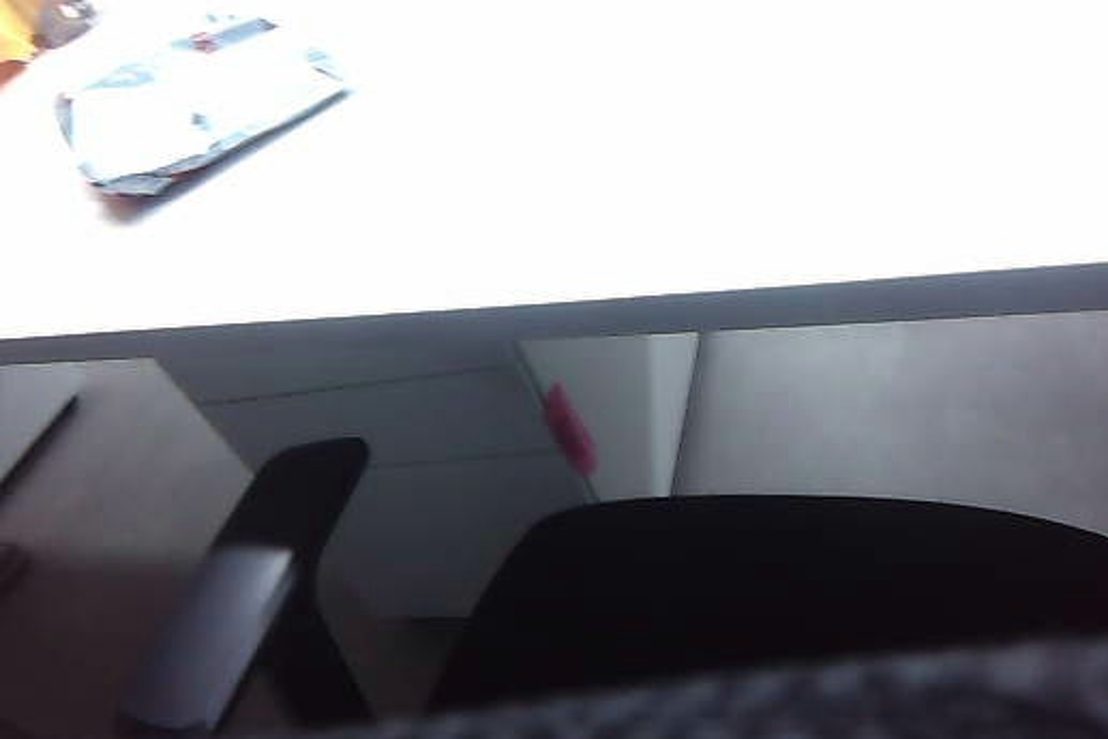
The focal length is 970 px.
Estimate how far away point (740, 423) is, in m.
1.45
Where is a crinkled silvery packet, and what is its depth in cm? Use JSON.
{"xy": [200, 103], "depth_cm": 80.8}
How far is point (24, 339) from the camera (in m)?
0.69
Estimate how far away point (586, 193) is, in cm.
55.7
